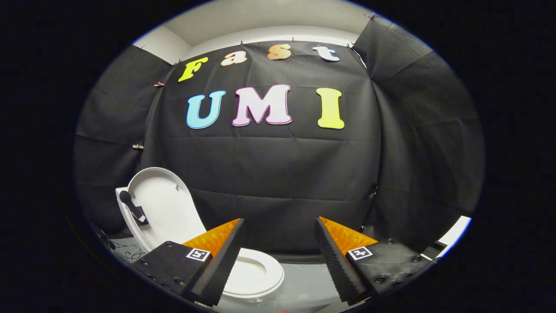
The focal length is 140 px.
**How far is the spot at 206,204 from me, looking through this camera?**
~764mm.

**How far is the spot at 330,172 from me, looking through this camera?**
~729mm.

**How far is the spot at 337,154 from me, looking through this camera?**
~734mm.

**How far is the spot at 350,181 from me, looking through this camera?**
~718mm.

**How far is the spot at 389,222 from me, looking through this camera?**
~598mm.

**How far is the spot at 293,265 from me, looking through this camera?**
~650mm.

